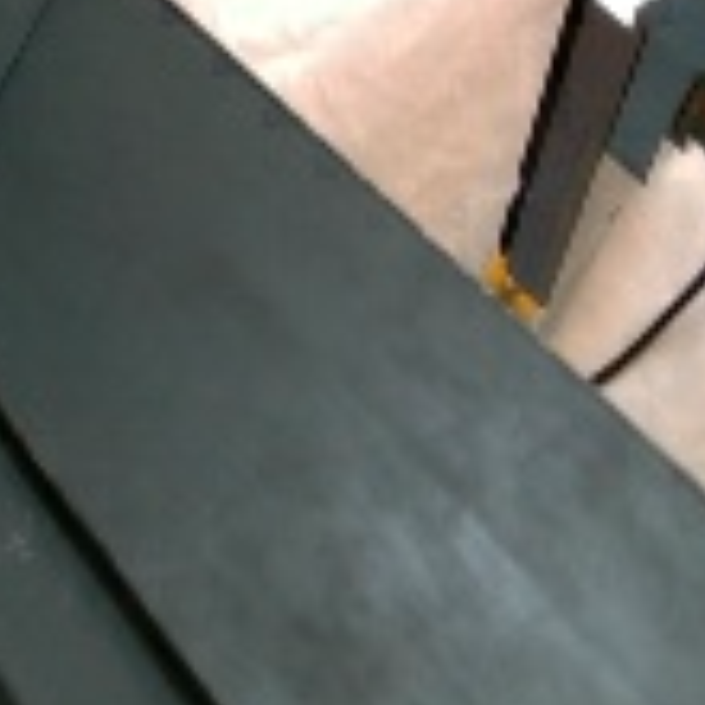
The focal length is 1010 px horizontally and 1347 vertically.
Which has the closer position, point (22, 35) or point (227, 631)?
point (227, 631)

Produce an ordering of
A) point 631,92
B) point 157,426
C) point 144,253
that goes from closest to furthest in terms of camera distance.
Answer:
point 631,92 < point 157,426 < point 144,253

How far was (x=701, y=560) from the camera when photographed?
436 millimetres

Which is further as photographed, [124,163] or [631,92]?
[124,163]

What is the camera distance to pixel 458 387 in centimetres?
46.1

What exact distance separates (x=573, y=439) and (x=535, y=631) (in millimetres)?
75

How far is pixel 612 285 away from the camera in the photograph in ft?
1.872

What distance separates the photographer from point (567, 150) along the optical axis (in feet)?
0.400

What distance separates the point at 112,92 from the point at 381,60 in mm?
179

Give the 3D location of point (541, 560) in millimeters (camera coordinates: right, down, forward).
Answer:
(75, 62, 426)

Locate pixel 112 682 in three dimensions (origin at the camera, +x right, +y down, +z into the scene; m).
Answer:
(-0.087, 0.089, 0.369)

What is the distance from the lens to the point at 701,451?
54.5cm

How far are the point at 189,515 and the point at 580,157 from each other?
316mm

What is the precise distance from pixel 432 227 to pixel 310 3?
5.85 inches

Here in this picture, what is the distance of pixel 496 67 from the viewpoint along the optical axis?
59.6cm

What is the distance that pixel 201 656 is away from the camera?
388mm

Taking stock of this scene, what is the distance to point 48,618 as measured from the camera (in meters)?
0.370

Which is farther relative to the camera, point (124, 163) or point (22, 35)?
point (22, 35)

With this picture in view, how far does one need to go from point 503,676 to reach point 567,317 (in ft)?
0.713

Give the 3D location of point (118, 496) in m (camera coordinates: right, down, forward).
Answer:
(-0.097, 0.044, 0.414)

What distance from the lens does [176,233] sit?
486 millimetres

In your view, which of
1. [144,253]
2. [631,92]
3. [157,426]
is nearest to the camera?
[631,92]

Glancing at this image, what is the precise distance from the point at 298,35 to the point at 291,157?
5.99 inches
